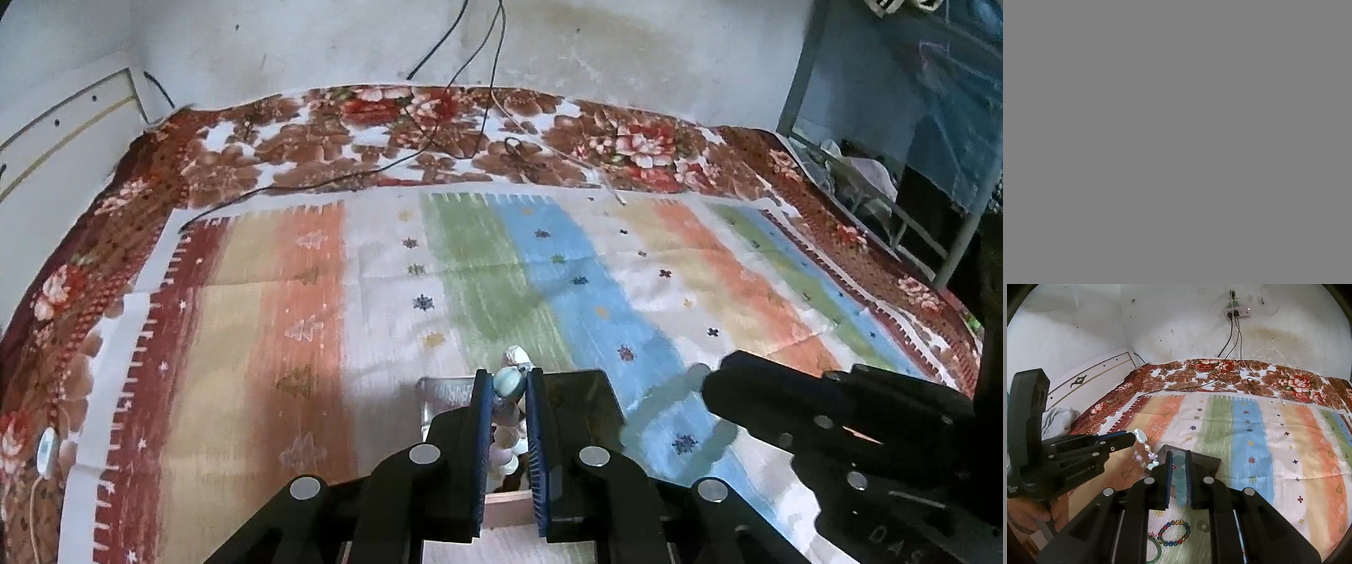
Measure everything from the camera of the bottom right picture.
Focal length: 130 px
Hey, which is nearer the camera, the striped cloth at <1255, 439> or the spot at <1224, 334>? That's the striped cloth at <1255, 439>.
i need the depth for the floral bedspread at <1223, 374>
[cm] Close to 76.9 centimeters.
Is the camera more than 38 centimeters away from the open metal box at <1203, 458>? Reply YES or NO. NO.
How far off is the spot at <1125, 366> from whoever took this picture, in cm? About 103.5 centimeters from the camera.
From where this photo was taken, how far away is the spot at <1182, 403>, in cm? Maybe 59.2 centimeters.
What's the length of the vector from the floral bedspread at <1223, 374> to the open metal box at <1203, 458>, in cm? Just about 66.0 centimeters.
